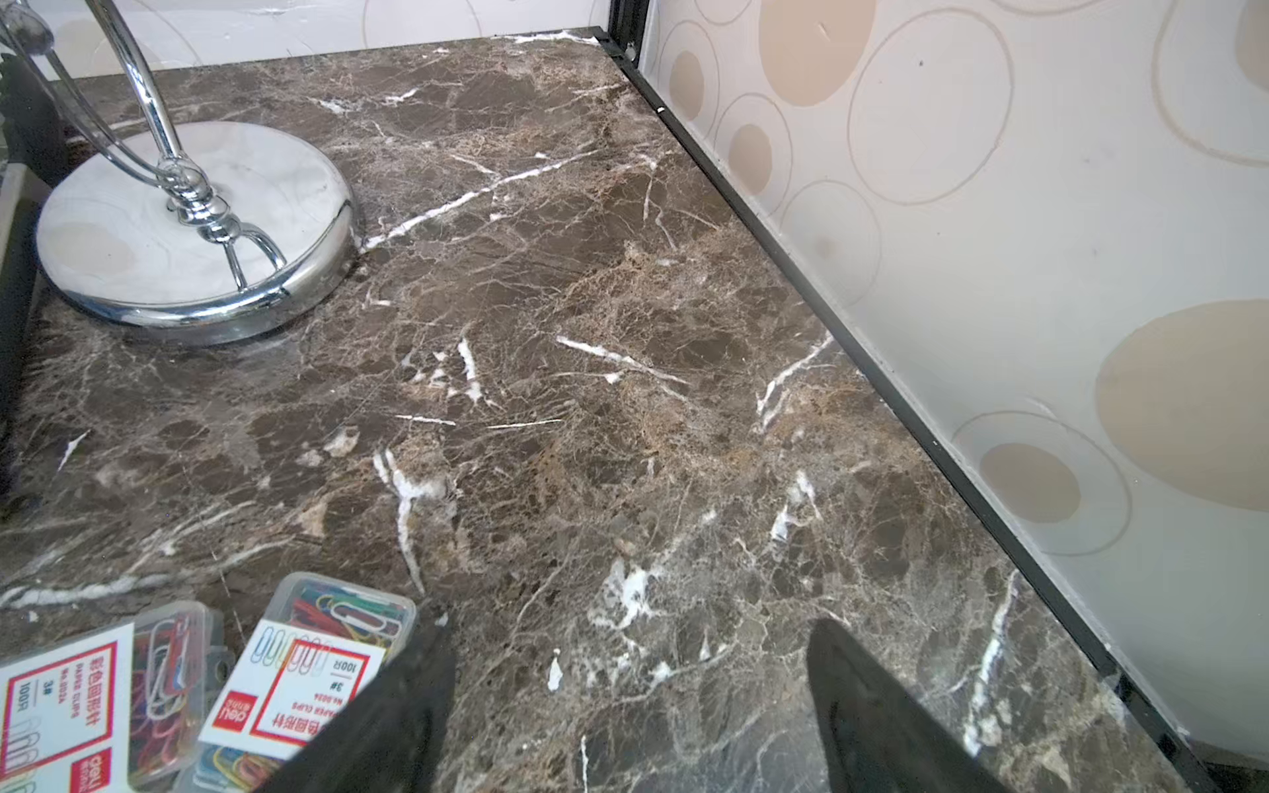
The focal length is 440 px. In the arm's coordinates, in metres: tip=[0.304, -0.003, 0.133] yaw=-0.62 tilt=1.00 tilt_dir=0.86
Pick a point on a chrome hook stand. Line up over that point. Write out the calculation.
Chrome hook stand: at (121, 260)
Spot straight below the gripper: (594, 660)
Offset right in the picture ≈ -0.250 m
Offset up in the picture ≈ 0.159 m
Picture right, in the arm's axes = (cos(yaw), sin(yaw)) = (cos(-0.62), sin(-0.62)) = (0.814, -0.581)
Picture up, in the arm's axes = (-sin(yaw), cos(yaw)) = (0.581, 0.814)
Move = offset right × picture right + offset up × picture up = -0.250 × (0.814, -0.581) + 0.159 × (0.581, 0.814) = (-0.111, 0.275) m
New position = tip + move = (0.304, -0.003) + (-0.111, 0.275) = (0.193, 0.272) m
Distance to move = √((-0.111)² + 0.275²) = 0.297 m
Lined up to begin with (within 0.02 m)? 0.297 ≥ 0.02, so no
